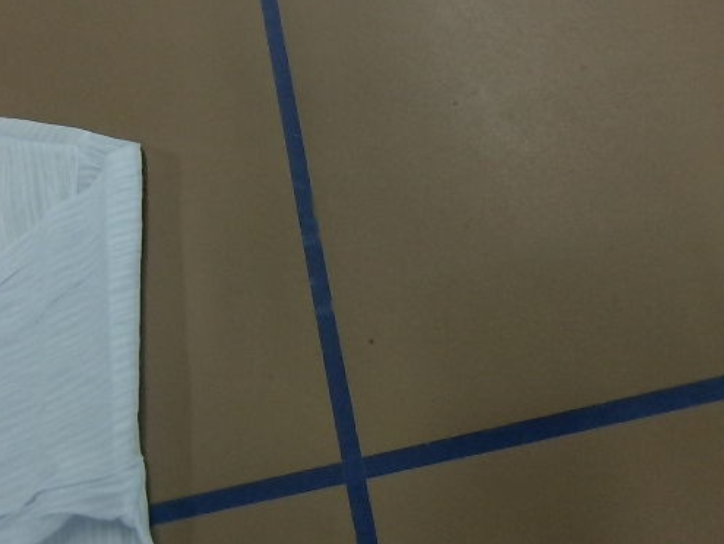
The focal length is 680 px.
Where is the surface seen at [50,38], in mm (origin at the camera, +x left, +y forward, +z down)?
(197, 428, -148)

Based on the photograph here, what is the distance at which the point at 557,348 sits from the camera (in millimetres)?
314

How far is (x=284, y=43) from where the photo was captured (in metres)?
0.39

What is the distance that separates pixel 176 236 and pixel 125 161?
5.1 cm

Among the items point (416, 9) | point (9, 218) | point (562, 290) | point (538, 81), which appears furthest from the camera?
point (9, 218)

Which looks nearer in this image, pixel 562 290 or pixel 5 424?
pixel 562 290

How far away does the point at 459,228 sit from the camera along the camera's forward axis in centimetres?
33.7

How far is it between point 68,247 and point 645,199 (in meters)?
0.31

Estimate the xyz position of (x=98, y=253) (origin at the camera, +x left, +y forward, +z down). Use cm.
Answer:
(14.4, 37.5, -1.0)

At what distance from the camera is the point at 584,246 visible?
12.59 inches

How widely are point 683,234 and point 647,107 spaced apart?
66 mm

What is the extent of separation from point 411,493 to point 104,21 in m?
0.33

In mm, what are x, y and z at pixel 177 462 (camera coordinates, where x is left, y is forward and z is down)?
(92, 348, 96)

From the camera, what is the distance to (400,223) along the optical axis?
0.34 metres

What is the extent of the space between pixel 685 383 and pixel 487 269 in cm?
10.1

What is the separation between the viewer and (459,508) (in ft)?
1.02

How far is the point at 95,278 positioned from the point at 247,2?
18.2 cm

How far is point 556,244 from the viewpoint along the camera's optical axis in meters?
0.32

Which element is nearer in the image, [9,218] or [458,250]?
[458,250]

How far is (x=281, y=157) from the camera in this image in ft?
1.21

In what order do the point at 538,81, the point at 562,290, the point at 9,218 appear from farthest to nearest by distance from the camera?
the point at 9,218
the point at 538,81
the point at 562,290

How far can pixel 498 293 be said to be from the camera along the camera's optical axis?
32.6cm

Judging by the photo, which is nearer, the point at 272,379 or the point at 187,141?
the point at 272,379
